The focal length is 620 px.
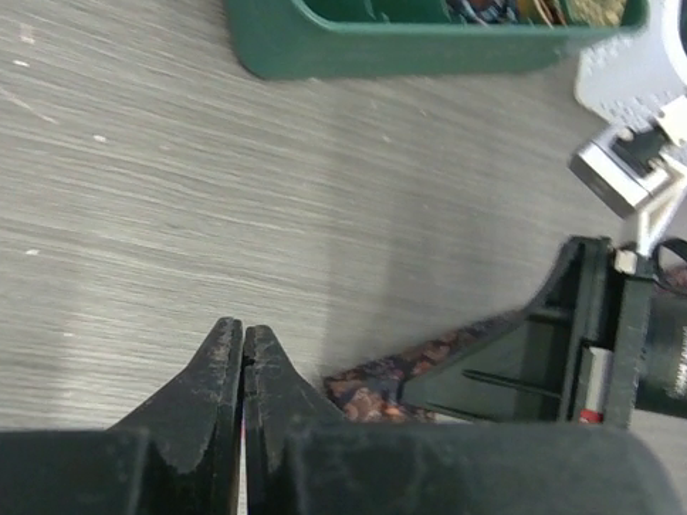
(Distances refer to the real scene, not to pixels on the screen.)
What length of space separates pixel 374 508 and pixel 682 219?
0.646m

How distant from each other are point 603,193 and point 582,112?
263mm

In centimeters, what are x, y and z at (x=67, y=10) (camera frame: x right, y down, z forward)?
(-15.2, -13.7, 32.0)

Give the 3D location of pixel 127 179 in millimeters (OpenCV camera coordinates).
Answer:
(-119, -43, 323)

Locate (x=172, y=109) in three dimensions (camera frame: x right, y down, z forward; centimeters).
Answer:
(-9.9, -8.6, 34.5)

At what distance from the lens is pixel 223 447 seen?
0.254 feet

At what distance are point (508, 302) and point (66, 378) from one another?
31.2 cm

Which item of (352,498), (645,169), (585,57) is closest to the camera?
(352,498)

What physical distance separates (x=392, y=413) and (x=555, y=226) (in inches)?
8.74

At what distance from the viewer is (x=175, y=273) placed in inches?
12.98

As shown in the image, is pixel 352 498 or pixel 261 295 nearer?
pixel 352 498

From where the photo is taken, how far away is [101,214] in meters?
0.312

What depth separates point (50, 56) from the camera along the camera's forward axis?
0.310 meters

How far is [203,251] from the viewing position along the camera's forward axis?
34.1cm

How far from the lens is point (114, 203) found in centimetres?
31.7

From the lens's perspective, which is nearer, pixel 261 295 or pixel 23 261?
pixel 23 261

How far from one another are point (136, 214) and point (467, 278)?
237 millimetres

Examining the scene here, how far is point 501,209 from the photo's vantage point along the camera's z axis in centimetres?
47.9

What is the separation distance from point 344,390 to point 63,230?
0.609 feet

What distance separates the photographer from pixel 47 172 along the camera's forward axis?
0.300 m

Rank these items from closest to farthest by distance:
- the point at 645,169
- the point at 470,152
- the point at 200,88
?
the point at 645,169 < the point at 200,88 < the point at 470,152

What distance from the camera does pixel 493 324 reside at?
454 millimetres

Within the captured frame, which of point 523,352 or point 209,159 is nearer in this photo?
point 523,352
